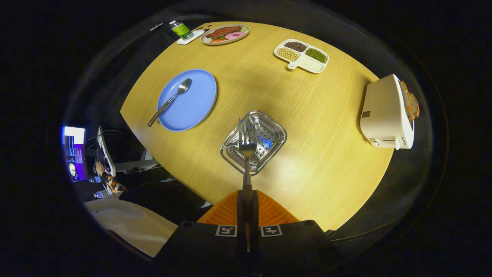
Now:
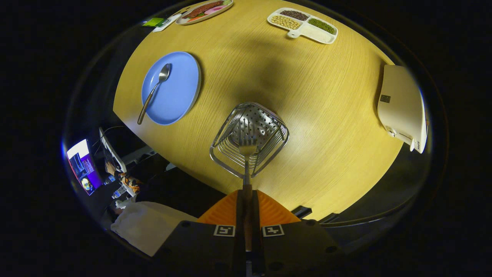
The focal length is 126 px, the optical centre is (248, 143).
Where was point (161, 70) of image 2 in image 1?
[181, 83]
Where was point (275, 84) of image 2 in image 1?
[275, 108]
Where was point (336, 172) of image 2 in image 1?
[329, 185]
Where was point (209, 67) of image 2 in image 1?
[224, 88]
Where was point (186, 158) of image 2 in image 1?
[186, 167]
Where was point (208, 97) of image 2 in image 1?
[219, 114]
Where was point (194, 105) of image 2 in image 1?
[206, 119]
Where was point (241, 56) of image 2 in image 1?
[251, 83]
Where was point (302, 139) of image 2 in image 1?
[296, 153]
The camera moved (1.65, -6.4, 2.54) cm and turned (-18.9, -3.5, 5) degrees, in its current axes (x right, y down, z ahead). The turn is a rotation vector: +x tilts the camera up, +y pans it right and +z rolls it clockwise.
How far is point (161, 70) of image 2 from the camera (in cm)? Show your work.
Same point in image 1: (181, 83)
Lens distortion: too large to triangulate
Estimated depth ≈ 20.7 cm
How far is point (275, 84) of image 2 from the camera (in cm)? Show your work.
Same point in image 1: (275, 108)
Lens distortion: too large to triangulate
Estimated depth ≈ 21.1 cm
